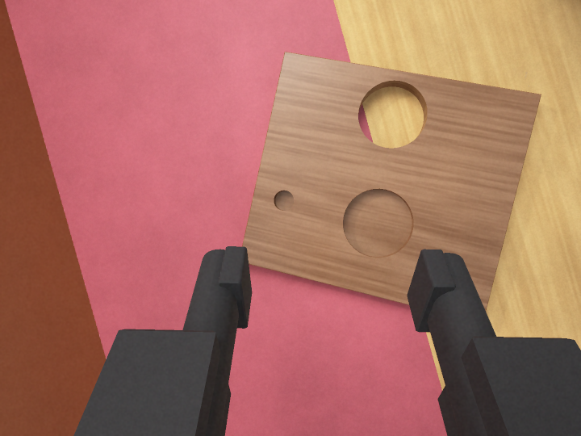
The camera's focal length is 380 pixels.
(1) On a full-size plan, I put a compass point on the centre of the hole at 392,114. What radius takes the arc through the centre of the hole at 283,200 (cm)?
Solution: 7.9 cm.
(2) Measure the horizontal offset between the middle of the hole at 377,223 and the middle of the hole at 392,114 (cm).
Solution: 6.3 cm.
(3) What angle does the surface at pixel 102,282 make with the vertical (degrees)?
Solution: 90 degrees.
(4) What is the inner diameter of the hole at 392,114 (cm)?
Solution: 3.8 cm.
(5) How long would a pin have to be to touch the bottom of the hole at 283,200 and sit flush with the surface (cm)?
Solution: 0.5 cm.
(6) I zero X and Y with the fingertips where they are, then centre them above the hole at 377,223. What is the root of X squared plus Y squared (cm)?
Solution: 2.5 cm.
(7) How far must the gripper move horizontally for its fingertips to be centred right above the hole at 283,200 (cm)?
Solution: 4.2 cm.
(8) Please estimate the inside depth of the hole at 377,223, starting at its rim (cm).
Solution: 0.6 cm.
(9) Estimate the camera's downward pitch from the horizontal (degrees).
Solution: 81 degrees.
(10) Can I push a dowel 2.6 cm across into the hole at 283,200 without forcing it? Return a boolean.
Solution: False
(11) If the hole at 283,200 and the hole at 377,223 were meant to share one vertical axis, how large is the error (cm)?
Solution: 5.6 cm.
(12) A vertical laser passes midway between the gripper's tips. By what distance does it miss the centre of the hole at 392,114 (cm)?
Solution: 8.0 cm.
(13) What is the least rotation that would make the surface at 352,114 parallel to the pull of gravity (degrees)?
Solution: 90 degrees.
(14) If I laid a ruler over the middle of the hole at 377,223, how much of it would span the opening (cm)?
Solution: 4.0 cm.
